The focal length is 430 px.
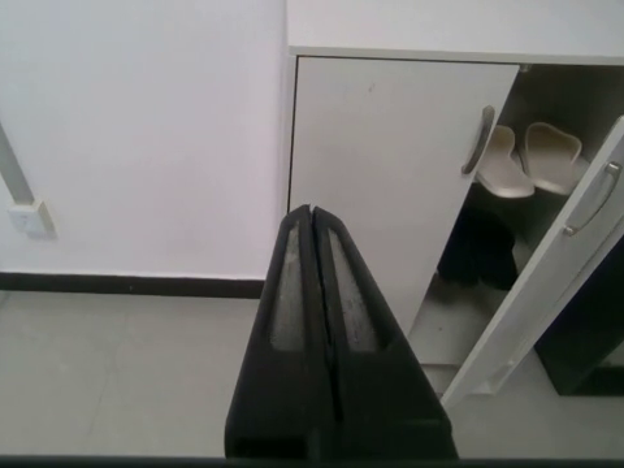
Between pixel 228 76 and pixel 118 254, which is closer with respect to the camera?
pixel 228 76

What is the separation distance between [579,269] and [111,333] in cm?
96.4

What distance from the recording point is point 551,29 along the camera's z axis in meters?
0.521

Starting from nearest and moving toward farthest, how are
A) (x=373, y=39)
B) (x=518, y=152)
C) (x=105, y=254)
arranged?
(x=373, y=39) < (x=518, y=152) < (x=105, y=254)

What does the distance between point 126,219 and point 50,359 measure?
1.242 ft

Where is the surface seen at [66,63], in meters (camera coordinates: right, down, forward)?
(-0.410, -0.287, 0.684)

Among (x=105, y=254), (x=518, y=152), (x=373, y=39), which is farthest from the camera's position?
(x=105, y=254)

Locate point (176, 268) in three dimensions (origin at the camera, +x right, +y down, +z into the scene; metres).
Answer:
(-0.335, 0.084, 1.027)

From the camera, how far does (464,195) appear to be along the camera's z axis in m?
0.583

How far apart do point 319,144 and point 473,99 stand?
0.177 m

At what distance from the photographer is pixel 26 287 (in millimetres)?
1037

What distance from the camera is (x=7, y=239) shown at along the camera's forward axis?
938mm

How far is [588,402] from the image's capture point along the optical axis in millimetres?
1008

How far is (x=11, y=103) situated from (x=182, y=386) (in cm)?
65.6

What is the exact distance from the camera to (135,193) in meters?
0.868

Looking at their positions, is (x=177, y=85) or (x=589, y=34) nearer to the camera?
(x=589, y=34)

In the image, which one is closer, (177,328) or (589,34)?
(589,34)

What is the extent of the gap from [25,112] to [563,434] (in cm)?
126.1

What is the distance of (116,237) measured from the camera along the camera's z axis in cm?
94.7

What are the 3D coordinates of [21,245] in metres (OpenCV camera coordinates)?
(-0.685, 0.026, 0.951)

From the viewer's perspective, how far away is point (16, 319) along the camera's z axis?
995 millimetres

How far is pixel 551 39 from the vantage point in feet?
1.624

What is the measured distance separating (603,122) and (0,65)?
970 millimetres
